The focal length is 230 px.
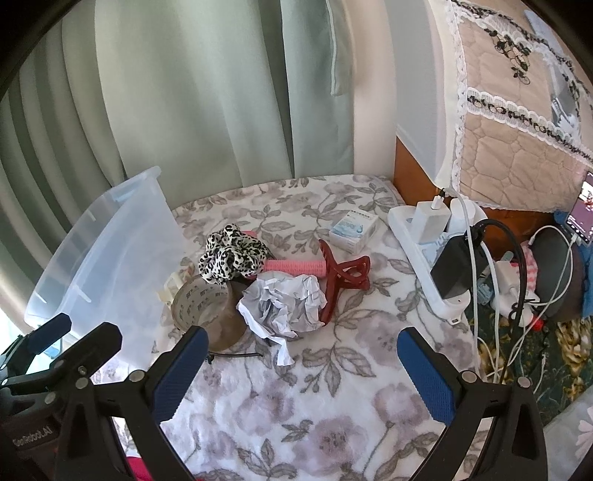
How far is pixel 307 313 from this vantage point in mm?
221

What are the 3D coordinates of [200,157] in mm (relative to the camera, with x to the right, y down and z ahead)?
(-198, -211, 397)

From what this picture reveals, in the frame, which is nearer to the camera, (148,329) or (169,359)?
(169,359)

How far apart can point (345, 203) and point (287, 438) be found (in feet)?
1.206

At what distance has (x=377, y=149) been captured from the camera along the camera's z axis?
417mm

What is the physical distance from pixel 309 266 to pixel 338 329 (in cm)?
8.8

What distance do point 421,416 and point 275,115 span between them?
18.44 inches

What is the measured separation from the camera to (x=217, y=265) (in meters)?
0.239

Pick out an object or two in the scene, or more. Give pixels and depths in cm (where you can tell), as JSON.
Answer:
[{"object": "leopard-print scrunchie", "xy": [231, 257], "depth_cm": 23.5}, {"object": "tape roll", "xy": [207, 311], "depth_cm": 29.3}, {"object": "crumpled paper", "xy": [285, 307], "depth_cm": 20.9}, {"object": "clear plastic container", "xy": [107, 252]}, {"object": "floral blanket", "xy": [296, 418], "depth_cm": 18.8}]

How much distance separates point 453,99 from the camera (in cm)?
17.0

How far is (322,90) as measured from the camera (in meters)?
0.309

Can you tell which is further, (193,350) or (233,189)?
(233,189)

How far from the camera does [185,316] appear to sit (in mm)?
262

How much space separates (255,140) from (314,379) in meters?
0.393

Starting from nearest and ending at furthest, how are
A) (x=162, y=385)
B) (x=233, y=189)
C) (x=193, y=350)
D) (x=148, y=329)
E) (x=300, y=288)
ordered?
(x=162, y=385) → (x=193, y=350) → (x=300, y=288) → (x=148, y=329) → (x=233, y=189)

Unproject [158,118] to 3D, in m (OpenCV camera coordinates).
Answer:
(-0.258, -0.265, 0.300)

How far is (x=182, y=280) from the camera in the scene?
0.306 metres

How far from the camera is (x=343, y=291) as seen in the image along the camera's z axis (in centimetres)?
27.7
